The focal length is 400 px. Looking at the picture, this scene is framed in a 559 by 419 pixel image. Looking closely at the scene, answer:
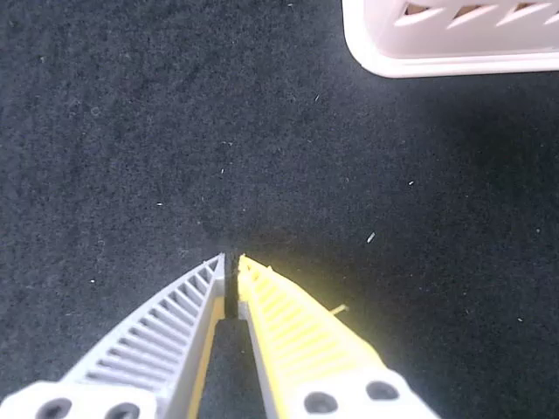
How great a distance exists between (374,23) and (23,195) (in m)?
0.160

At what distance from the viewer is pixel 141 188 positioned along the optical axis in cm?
16.7

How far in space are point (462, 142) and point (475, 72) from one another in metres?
0.030

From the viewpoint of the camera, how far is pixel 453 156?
16.0cm

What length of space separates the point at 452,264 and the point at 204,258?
97 mm

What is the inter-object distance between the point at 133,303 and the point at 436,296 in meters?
0.119

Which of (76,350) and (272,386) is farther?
(76,350)

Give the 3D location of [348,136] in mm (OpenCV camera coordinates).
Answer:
(32, -28, 164)

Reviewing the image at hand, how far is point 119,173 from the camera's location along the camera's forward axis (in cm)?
16.8

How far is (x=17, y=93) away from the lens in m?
0.175

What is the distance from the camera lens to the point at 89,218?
0.544 feet

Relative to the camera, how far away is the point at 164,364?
87 mm

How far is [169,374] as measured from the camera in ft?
0.277

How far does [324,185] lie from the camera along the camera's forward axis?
0.162 metres

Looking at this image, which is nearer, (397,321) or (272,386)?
(272,386)

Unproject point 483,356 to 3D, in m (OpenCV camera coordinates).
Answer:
(0.080, 0.057, 0.149)

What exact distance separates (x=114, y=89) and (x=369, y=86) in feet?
0.358

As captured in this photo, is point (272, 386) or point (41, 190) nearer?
point (272, 386)

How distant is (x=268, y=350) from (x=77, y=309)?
103 millimetres

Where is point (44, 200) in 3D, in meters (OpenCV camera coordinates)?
(-0.094, -0.002, 0.168)

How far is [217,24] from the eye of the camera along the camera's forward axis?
0.577 ft
